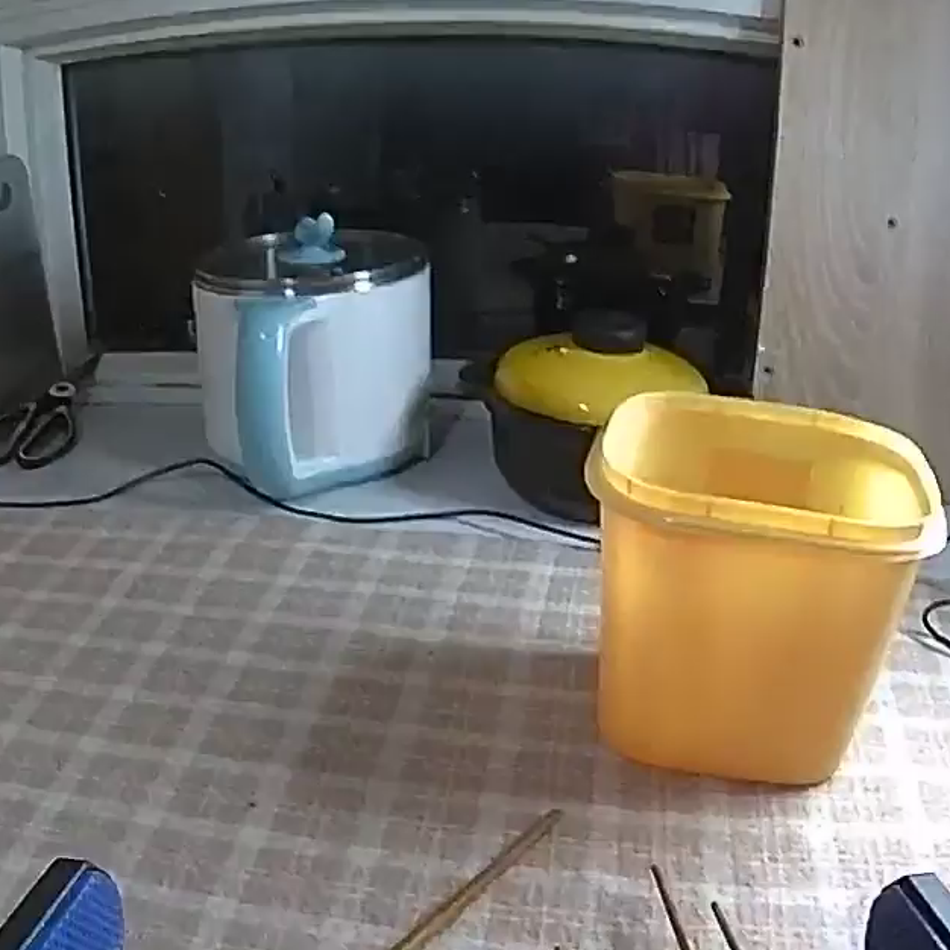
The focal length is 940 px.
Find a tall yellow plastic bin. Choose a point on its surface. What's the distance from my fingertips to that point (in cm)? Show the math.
Where the fingertips would meet: pixel (481, 859), depth: about 13.1 cm
Tall yellow plastic bin: pixel (764, 603), depth: about 34.4 cm
Forward = object depth - fingertip depth = 34.4 - 13.1 = 21.3 cm
Right of the fingertips: about 10.7 cm
Down from the fingertips: about -4.0 cm
Total distance = sqrt(forward^2 + right^2 + down^2) = sqrt(21.3^2 + 10.7^2 + (-4.0)^2) = 24.2 cm
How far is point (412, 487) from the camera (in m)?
0.64
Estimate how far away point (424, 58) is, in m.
0.65
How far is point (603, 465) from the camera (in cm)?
35.2
